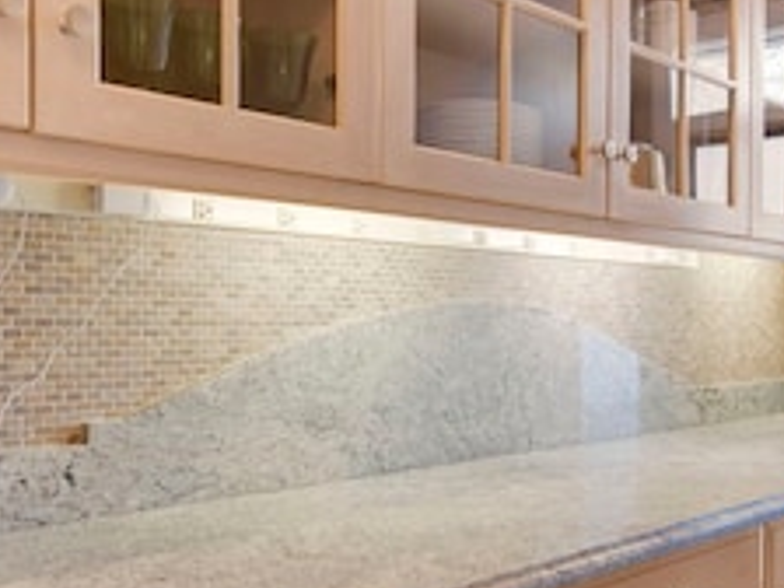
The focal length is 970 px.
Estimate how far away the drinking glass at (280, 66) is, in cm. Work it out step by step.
Edges: (281, 28), (281, 115)
Actual span ≈ 10.8 cm
Span in the image = 115 - 28 = 87 px
Distance = focal length * actual span / span in the image = 970 * 10.8 / 87 = 120.4 cm
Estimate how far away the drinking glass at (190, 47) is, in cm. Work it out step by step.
Edges: (201, 7), (191, 98)
Actual span ≈ 10.6 cm
Span in the image = sqrt((201 - 191)^2 + (98 - 7)^2) = 92 px
Distance = focal length * actual span / span in the image = 970 * 10.6 / 92 = 111.8 cm
